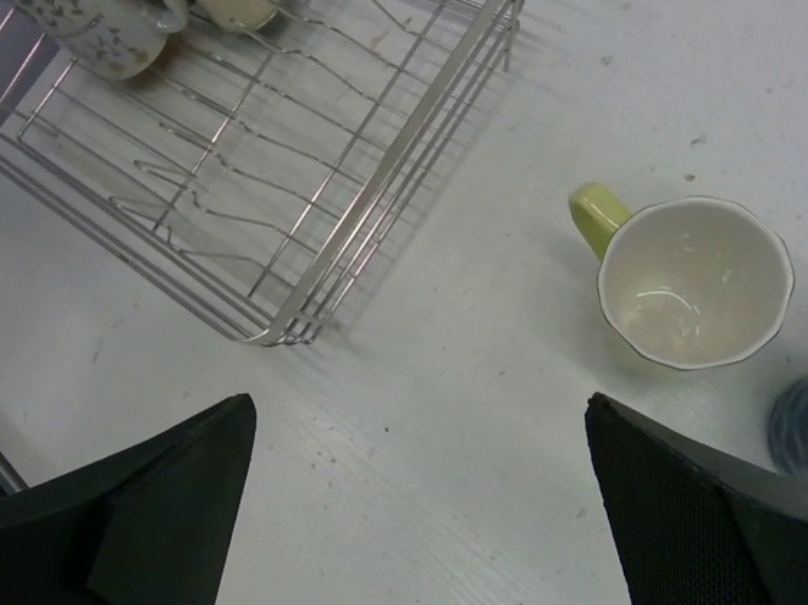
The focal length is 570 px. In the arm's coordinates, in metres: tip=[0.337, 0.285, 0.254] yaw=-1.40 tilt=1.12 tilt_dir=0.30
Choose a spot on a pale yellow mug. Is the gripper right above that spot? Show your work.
Pale yellow mug: pixel (696, 274)
Spot straight below the gripper: (510, 433)
Gap right in the image: about 0.110 m
Gap up in the image: about 0.081 m
Image right, in the arm's axes = (cos(yaw), sin(yaw)) = (cos(-1.40), sin(-1.40)) = (0.170, -0.985)
Image up, in the arm's axes = (-sin(yaw), cos(yaw)) = (0.985, 0.170)
Move = gap right * image right + gap up * image up = 0.110 * (0.170, -0.985) + 0.081 * (0.985, 0.170) = (0.098, -0.095) m
Target = tip + move = (0.337, 0.285) + (0.098, -0.095) = (0.435, 0.190) m
Length of the move = sqrt(0.098^2 + (-0.095)^2) = 0.136 m
Lined up (within 0.02 m)? 0.136 >= 0.02, so no
